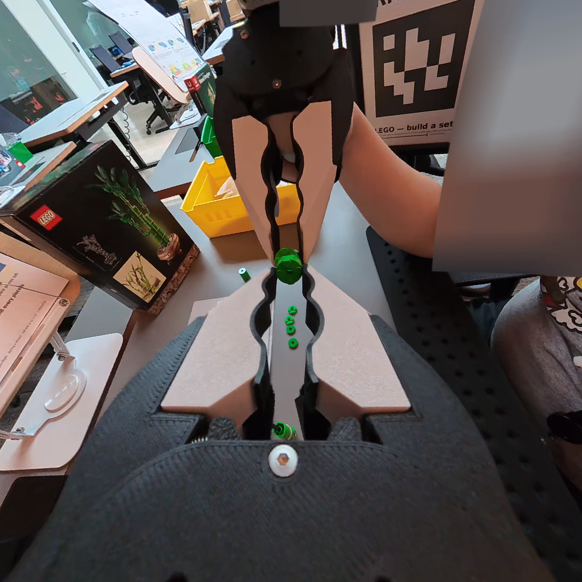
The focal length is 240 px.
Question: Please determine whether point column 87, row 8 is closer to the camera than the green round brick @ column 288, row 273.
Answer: No.

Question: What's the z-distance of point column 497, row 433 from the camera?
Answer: 0.255 m.

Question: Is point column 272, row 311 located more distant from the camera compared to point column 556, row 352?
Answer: Yes.

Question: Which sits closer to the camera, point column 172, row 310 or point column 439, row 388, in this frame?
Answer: Point column 439, row 388.

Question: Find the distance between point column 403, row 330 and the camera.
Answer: 0.343 m.

